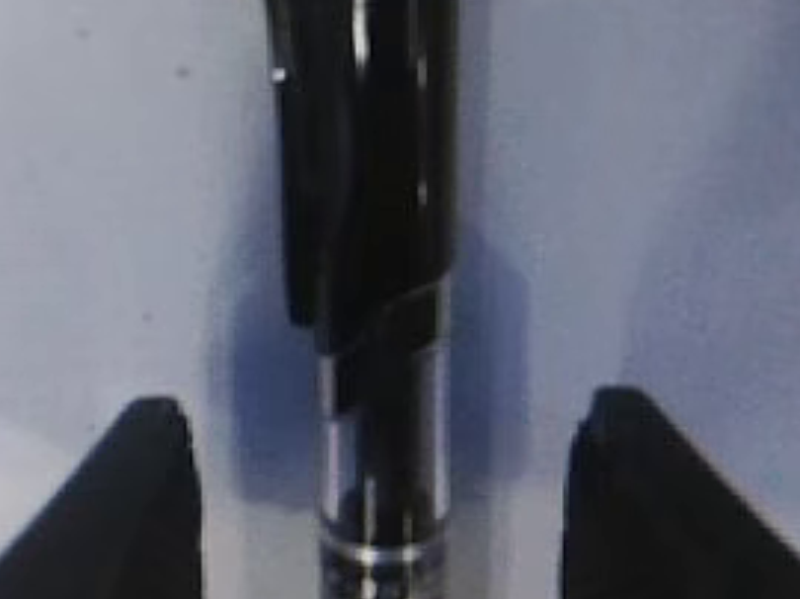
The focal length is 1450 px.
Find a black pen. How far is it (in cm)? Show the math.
Location: (377, 188)
Opposite edges: (282, 244), (454, 244)
Apparent size = 454 - 282 = 172 px
Actual size ≈ 1.4 cm
Distance from the camera = focal length · actual size / apparent size = 1450 · 1.4 / 172 = 11.8 cm
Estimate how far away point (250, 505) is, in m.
0.133
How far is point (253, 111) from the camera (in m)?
0.121
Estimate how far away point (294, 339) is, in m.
0.127
